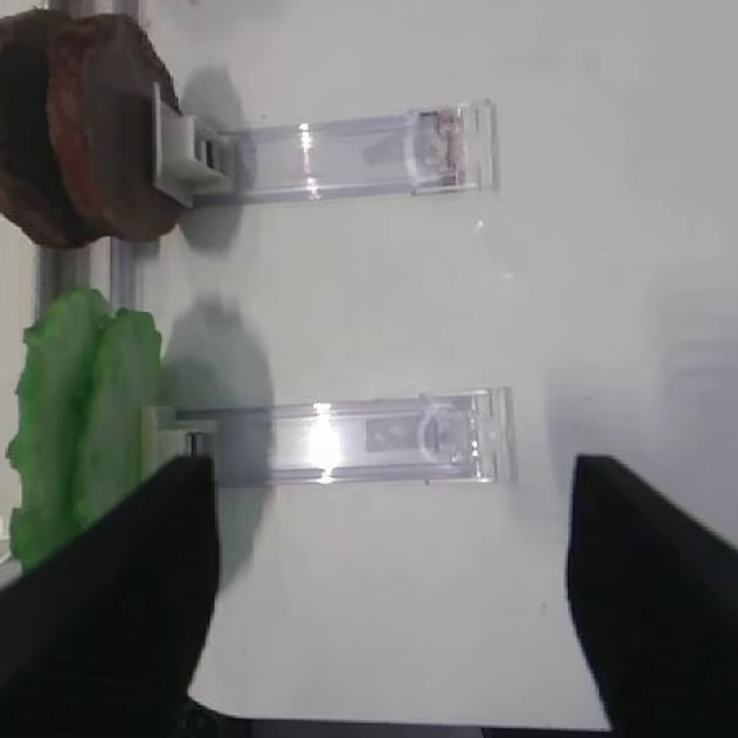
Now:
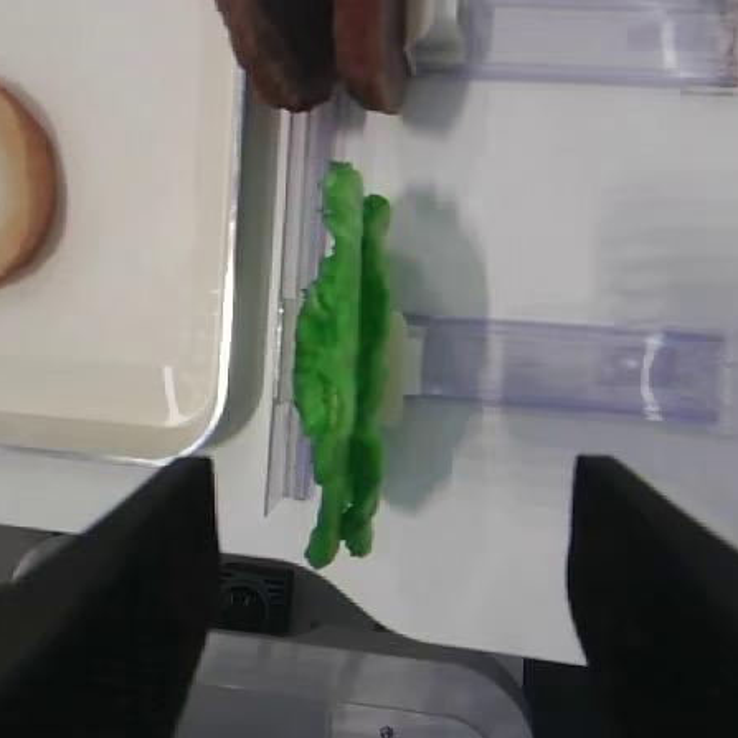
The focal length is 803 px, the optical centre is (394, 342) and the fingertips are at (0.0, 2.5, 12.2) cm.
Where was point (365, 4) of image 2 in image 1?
[79, 158]
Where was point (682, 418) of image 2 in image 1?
[445, 472]
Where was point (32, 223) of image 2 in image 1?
out of view
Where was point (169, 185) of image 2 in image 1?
out of view
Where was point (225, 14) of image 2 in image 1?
out of view
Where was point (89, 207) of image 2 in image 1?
out of view
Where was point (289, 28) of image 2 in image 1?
[41, 183]
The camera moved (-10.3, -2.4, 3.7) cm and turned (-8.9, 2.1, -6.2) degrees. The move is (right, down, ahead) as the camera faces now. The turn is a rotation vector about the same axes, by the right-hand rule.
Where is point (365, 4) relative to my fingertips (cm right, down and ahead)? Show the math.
Same point in image 1: (79, 158)
Lens distortion: small
With the camera's turn undone = (79, 158) rotated by (8.9, -2.1, 6.2) degrees = (57, -21)
Parallax in x = 57 - 365 = -308 px
Pixels from centre = 57 - 394 = -337 px
Depth = (focal length * move right - pixels from centre * move ahead) / parallax = (803 * (-10.3) - (-337) * 3.7) / (-308) = (-8270.9 - (-1246.9)) / (-308) = -7024 / (-308) = 22.8 cm
Right of the camera = (x - centre x) * depth / focal length = (365 - 394) * 22.8 / 803 = -0.8 cm
Down from the camera = (y - centre y) * depth / focal length = (4 - 342) * 22.8 / 803 = -9.6 cm
From the fingertips = (right, down, depth) - fingertips = (-0.8, -9.6, 22.8) - (0.0, 2.5, 12.2) = (-0.8, -12.1, 10.6) cm
Between the fingers? no
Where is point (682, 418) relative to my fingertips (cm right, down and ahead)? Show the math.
Same point in image 1: (445, 472)
Lens distortion: small
With the camera's turn undone = (445, 472) rotated by (8.9, -2.1, 6.2) degrees = (408, 349)
Parallax in x = 408 - 682 = -274 px
Pixels from centre = 408 - 394 = 14 px
Depth = (focal length * move right - pixels from centre * move ahead) / parallax = (803 * (-10.3) - 14 * 3.7) / (-274) = (-8270.9 - 51.8) / (-274) = -8322.7 / (-274) = 30.4 cm
Right of the camera = (x - centre x) * depth / focal length = (682 - 394) * 30.4 / 803 = 10.9 cm
Down from the camera = (y - centre y) * depth / focal length = (418 - 342) * 30.4 / 803 = 2.9 cm
From the fingertips = (right, down, depth) - fingertips = (10.9, 2.9, 30.4) - (0.0, 2.5, 12.2) = (10.9, 0.4, 18.2) cm
Between the fingers? no
